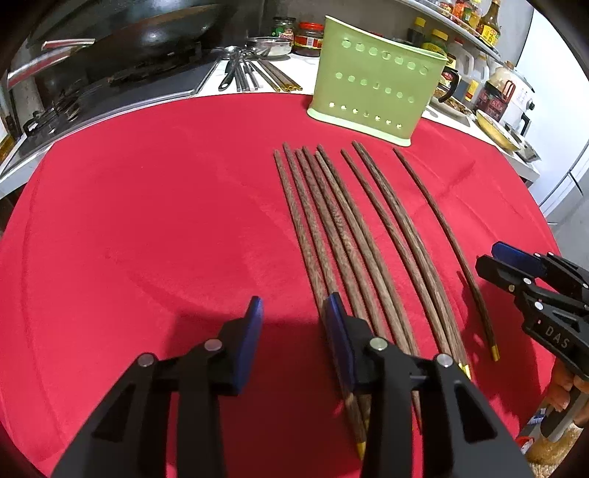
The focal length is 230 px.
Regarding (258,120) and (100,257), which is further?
(258,120)

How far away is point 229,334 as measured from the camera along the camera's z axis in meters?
0.086

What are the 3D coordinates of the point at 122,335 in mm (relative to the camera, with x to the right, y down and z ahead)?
(-109, 56, 106)

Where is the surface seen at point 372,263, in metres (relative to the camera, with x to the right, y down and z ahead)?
(0.054, 0.010, 0.149)

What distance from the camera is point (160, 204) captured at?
0.157 meters

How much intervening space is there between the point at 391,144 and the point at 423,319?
0.688 feet

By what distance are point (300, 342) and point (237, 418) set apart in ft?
0.192

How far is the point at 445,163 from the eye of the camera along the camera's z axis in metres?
0.245

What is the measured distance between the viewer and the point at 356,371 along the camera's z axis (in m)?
0.068

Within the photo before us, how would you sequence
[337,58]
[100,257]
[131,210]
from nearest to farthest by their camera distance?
[100,257] → [131,210] → [337,58]

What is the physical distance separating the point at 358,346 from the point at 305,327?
5.2cm

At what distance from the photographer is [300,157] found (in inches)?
7.79

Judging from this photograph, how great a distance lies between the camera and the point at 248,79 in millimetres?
317

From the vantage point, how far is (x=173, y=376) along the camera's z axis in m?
0.064

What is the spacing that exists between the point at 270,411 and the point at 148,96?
0.444 meters

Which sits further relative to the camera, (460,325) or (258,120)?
(258,120)

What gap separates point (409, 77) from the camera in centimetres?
16.7

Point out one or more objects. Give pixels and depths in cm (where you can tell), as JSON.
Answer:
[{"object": "red cloth-covered table", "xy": [147, 220], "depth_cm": 14.9}, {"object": "black wok", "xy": [147, 33]}]
